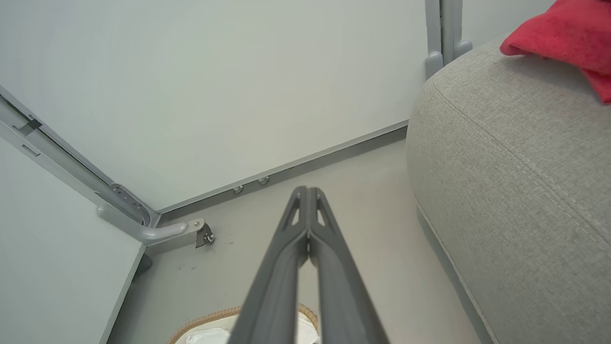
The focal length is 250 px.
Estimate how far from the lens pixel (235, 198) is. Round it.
approx. 85cm
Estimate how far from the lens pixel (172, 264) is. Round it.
approx. 74cm
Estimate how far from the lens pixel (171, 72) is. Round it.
approx. 54cm
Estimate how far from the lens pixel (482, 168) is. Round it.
approx. 24cm
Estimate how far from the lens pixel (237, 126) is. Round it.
approx. 65cm
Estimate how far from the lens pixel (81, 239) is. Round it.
approx. 57cm
